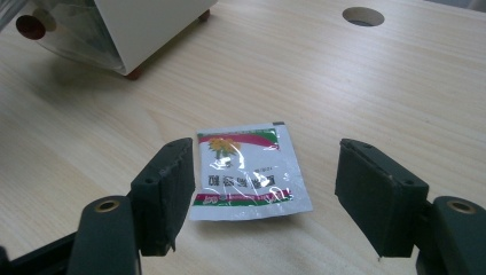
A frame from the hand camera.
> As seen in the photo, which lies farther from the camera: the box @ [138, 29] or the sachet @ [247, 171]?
The box is deeper.
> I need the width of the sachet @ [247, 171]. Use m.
I'd estimate 0.065 meters.
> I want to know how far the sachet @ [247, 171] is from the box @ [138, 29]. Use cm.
Estimated: 14.9 centimeters.
